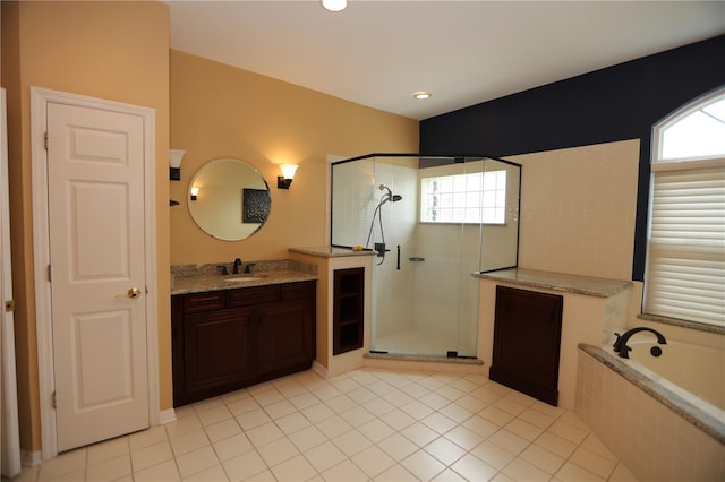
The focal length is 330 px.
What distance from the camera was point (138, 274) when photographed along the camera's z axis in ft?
7.23

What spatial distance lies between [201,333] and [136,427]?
2.27 ft

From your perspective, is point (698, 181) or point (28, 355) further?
point (698, 181)

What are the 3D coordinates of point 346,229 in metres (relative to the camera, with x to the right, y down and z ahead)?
(-0.19, -0.13, 3.75)

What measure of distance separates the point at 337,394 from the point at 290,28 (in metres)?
2.91

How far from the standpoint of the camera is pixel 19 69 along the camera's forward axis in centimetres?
183

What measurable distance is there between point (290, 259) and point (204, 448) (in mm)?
1828

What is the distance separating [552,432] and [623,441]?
16.1 inches

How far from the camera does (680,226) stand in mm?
2666

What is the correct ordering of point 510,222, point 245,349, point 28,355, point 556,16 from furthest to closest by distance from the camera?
point 510,222 → point 245,349 → point 556,16 → point 28,355

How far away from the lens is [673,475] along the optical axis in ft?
5.47

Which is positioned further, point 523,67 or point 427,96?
point 427,96

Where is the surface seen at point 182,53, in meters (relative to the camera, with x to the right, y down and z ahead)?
(-1.53, -1.60, 2.84)

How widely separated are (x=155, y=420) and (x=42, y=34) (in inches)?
97.3

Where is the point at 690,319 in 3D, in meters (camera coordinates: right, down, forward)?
(2.59, 0.62, 2.63)

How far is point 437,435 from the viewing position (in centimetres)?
227

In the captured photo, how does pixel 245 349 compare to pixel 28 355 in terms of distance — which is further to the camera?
pixel 245 349

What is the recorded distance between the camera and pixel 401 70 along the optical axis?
10.3 ft

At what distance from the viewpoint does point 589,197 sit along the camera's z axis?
3129 mm

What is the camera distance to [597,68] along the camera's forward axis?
3.03 m

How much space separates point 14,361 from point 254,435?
1.41 meters

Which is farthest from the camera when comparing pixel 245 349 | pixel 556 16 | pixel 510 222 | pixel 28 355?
pixel 510 222

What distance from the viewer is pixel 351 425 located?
237 cm
